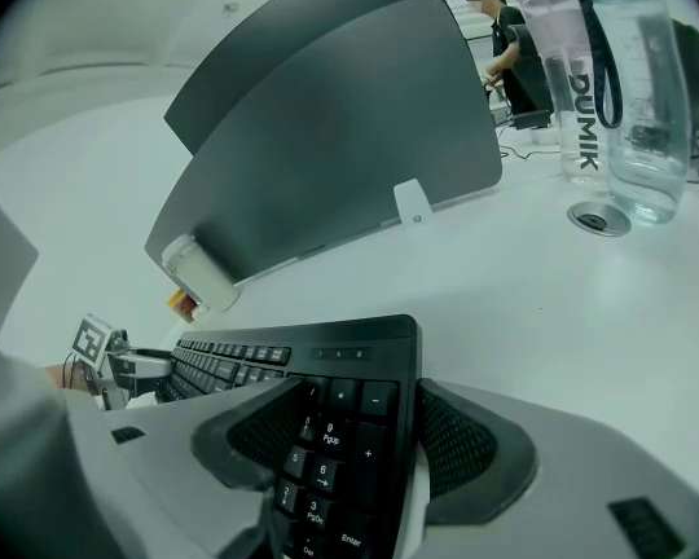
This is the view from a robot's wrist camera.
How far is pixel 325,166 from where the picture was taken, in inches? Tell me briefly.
The distance between the lens and pixel 325,166 is 8.7 inches.
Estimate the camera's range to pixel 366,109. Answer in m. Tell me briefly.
From the viewpoint of this photo, pixel 366,109 is 0.169 meters away.
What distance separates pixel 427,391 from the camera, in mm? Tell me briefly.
Pixel 427,391 sits 85 millimeters from the camera.
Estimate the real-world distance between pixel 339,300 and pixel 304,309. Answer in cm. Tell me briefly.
A string stretched from pixel 339,300 to pixel 304,309 would measure 5.1 centimeters.
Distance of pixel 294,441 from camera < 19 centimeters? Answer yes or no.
yes
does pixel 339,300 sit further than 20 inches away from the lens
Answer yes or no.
no
